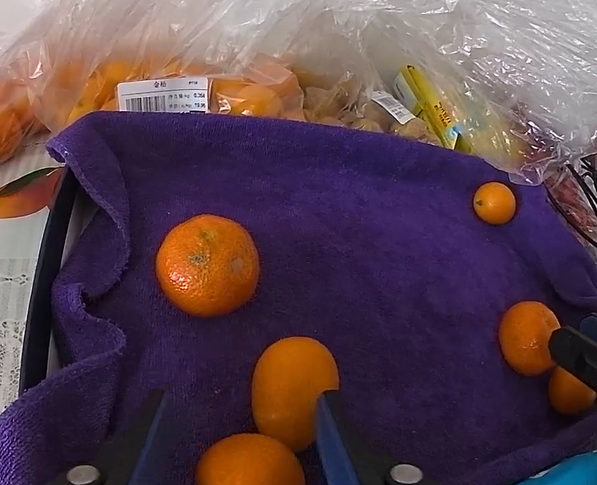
Point to a round orange, then give the depth in centimeters. Write "N/A" for anything that's not in the picture.
=> (251, 480), 10 cm
depth from camera for the large mandarin located at (207, 266)
Roughly is fine. Write "N/A" for anything that's not in the picture.
=> approx. 15 cm
Judging from the image, how far is pixel (41, 110) from the purple towel located at (347, 240)? Roughly is fine. Write "N/A" for anything that's not in the picture.
=> approx. 20 cm
